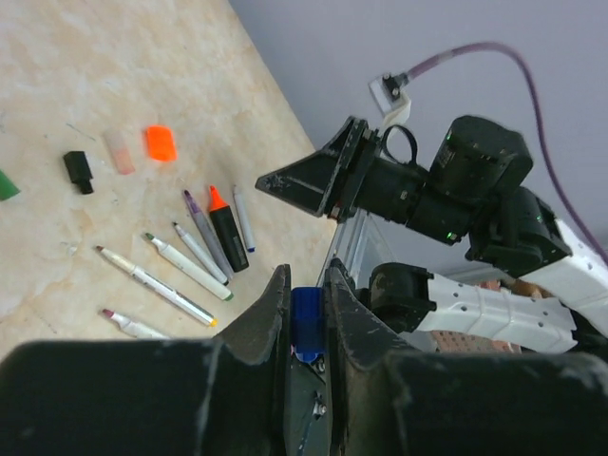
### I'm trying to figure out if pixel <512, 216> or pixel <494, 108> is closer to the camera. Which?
That would be pixel <512, 216>.

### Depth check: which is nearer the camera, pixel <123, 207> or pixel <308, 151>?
Pixel <123, 207> is the nearer one.

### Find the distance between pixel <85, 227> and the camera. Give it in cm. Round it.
Somewhere near 29 cm.

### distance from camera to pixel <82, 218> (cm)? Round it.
Looks like 29 cm.

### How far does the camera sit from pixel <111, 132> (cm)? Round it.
I'd say 33 cm.

